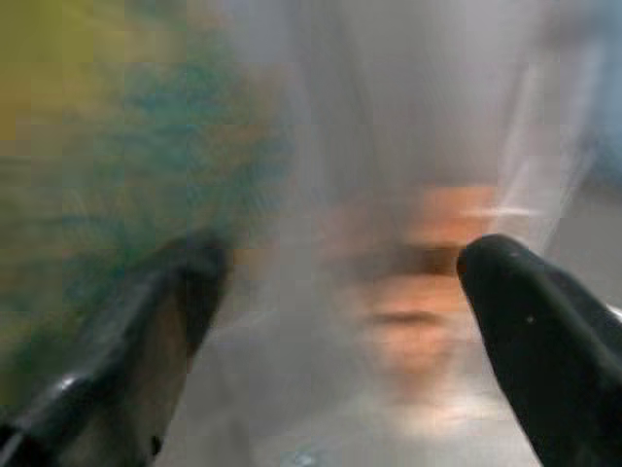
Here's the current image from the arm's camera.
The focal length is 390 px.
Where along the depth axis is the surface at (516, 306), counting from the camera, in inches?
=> about 3.0 inches
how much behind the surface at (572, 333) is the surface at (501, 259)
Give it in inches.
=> about 1.0 inches
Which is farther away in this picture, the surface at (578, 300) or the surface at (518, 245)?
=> the surface at (518, 245)
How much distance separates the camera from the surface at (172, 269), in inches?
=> about 3.0 inches
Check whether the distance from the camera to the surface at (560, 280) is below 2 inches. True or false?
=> false
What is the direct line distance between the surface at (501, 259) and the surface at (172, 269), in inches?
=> about 2.8 inches
